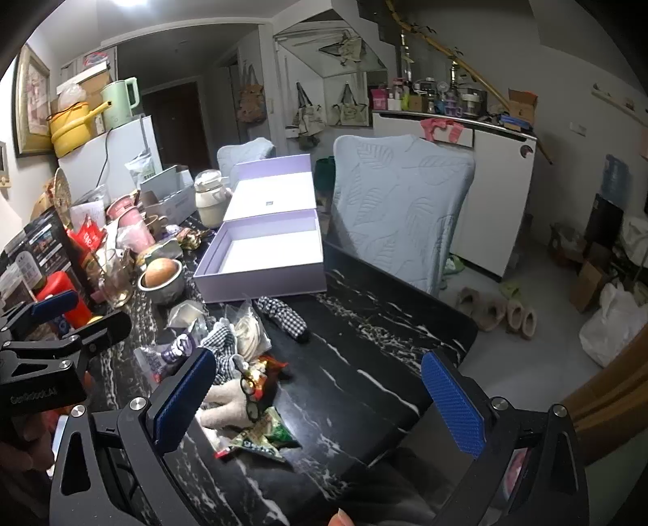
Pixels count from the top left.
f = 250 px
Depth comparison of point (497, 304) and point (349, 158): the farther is point (497, 304).
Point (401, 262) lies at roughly 65.0 cm from the camera.
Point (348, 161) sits 70.7 cm from the camera.
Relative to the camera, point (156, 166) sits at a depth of 91.4 cm.
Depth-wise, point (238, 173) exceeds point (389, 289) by 28.1 cm.
